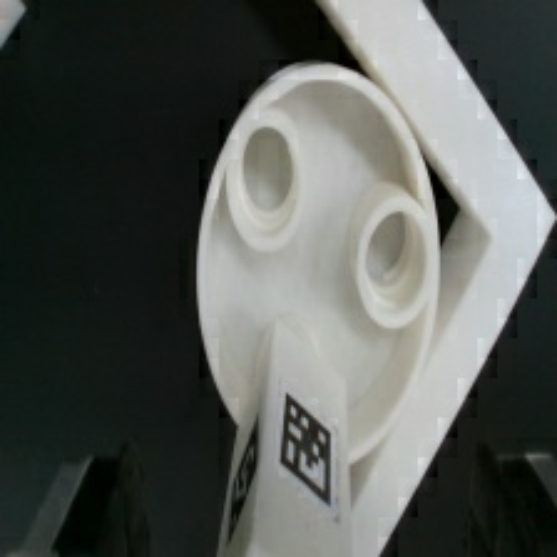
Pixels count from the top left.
How far back from the lens is the spot at (8, 167)? Roughly is fine.
Answer:
Approx. 18 centimetres.
Looking at this photo, is the spot at (123, 346) or the spot at (212, 220) farther from where the picture was taken?
Answer:
The spot at (123, 346).
How far does the spot at (264, 142) lie from the point of view of this shot? Roughly is fine.
Answer:
Approx. 17 centimetres.
Please estimate how far the spot at (292, 307) lies from the spot at (123, 346). Roughly is fine.
Answer:
Approx. 9 centimetres.
Using depth, how far is the spot at (466, 329) from the spot at (264, 142)? Roughly is fine.
Answer:
Approx. 10 centimetres.
If I drew a straight line from the spot at (212, 220) to the spot at (8, 167), how long would it be? Roughly is fine.
Answer:
Approx. 10 centimetres.
Determine whether the spot at (317, 520) or the spot at (466, 329) is closer to the camera.
Answer:
The spot at (317, 520).
